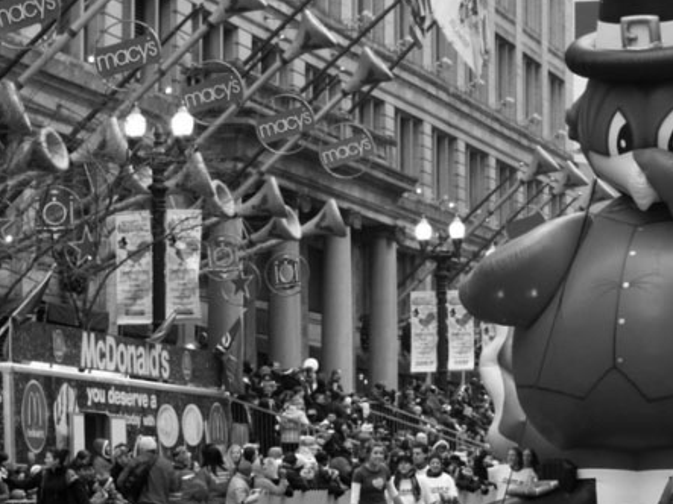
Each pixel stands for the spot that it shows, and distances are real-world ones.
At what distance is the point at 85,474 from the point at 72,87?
16.8 m

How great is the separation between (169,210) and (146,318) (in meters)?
4.12

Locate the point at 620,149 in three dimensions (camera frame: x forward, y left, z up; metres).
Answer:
(25.50, -3.26, 1.18)

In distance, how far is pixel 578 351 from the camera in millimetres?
24685

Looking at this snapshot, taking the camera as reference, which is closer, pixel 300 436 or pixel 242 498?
pixel 242 498

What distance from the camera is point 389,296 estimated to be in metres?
59.1

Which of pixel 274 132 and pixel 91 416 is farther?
pixel 274 132

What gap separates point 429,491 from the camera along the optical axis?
82.2 ft

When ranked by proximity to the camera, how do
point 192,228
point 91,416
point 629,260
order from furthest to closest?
1. point 192,228
2. point 91,416
3. point 629,260

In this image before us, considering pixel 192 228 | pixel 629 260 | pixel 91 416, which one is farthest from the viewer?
pixel 192 228

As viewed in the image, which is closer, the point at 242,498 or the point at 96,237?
the point at 242,498

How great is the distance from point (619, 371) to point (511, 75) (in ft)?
160

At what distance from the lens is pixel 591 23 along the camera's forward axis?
49990 mm

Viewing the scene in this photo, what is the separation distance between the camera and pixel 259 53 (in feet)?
128

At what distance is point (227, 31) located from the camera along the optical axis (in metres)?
50.9

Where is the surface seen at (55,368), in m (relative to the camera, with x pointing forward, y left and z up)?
(28.98, 3.61, -1.50)

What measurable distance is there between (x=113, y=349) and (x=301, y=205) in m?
20.6

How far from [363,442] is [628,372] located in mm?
13769

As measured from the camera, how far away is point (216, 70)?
43.7m

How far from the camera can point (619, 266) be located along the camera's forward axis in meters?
24.8

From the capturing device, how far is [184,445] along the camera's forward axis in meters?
32.1

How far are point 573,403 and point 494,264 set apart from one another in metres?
1.91

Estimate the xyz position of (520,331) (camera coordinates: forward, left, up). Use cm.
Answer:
(2582, -213, -93)
